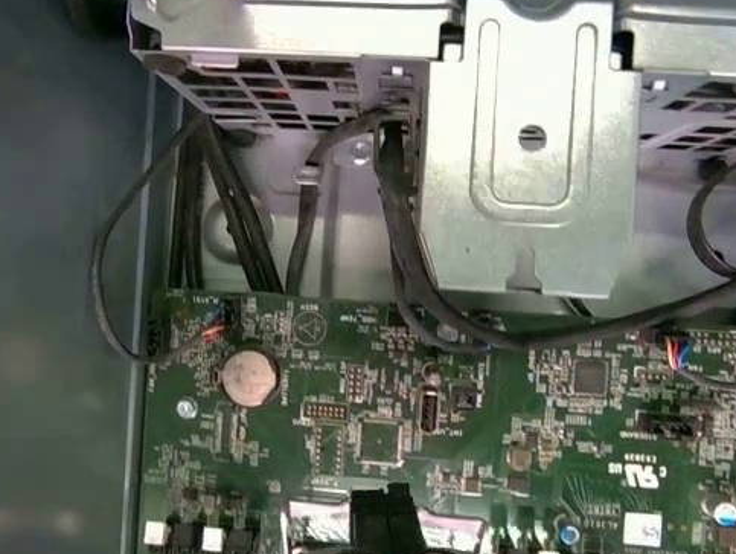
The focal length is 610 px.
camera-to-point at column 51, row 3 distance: 0.15 metres
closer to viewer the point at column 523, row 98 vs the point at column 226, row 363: the point at column 523, row 98
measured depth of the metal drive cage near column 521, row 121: 0.14 metres
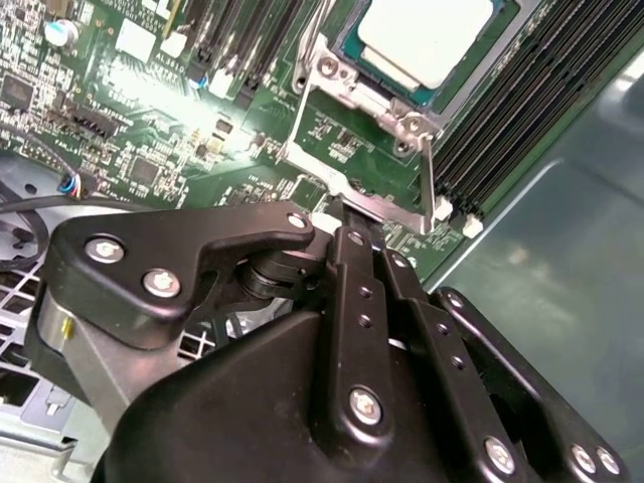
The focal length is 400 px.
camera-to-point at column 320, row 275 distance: 0.12 metres
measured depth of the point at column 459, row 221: 0.19 metres
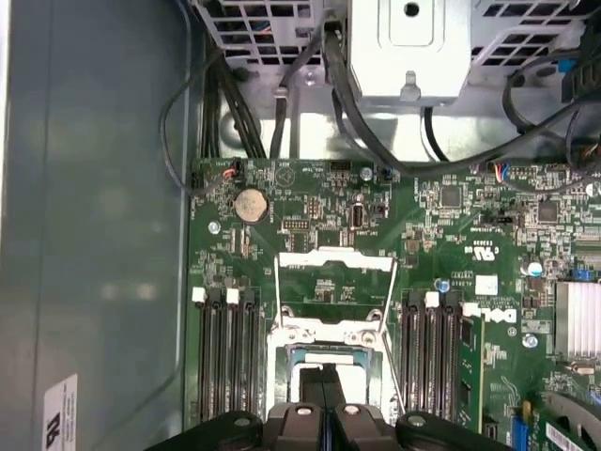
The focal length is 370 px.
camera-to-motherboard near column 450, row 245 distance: 0.23 metres
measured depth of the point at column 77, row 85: 0.13 metres
